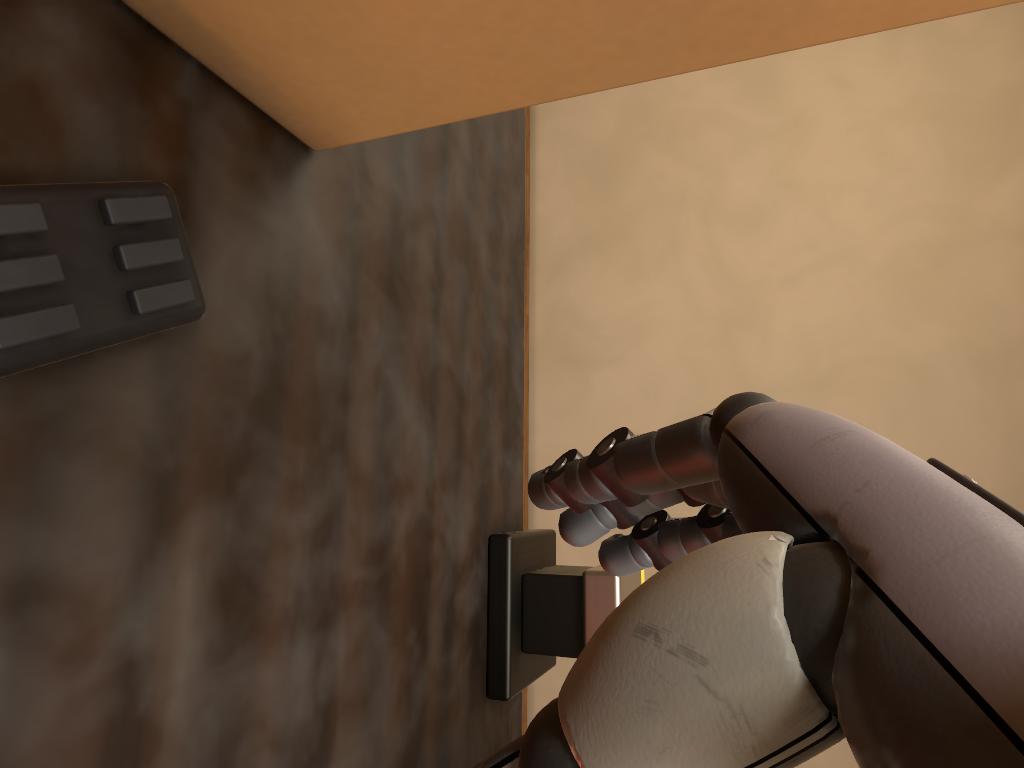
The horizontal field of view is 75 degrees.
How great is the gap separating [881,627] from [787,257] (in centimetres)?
294.0

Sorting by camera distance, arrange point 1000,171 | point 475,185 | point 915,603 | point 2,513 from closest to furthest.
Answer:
point 915,603
point 2,513
point 475,185
point 1000,171

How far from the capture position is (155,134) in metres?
0.245

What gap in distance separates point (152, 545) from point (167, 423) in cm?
4.3

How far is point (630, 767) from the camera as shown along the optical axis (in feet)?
0.253

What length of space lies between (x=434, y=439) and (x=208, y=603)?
20.0cm

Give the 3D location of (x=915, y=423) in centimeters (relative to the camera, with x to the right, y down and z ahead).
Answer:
(150.4, 14.7, 247.1)

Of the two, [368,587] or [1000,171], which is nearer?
[368,587]

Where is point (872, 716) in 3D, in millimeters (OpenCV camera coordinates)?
(33, 30, 61)

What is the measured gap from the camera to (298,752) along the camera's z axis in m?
0.299

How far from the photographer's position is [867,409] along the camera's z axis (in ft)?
8.320

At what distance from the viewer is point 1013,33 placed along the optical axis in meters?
2.573

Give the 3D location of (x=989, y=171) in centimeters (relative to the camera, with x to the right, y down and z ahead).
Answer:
(181.7, -80.9, 252.3)

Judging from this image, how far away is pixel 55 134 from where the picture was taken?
20.9 cm

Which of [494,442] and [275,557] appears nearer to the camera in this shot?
[275,557]

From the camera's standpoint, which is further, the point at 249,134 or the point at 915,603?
the point at 249,134

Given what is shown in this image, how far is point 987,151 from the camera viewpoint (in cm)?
253.7

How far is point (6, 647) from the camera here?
188 millimetres

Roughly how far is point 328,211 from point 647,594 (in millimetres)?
305

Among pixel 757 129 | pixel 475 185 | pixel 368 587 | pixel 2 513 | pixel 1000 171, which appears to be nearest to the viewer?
pixel 2 513

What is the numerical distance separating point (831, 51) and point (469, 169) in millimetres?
2954

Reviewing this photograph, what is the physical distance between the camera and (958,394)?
243.8 centimetres

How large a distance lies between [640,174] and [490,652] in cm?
284.7
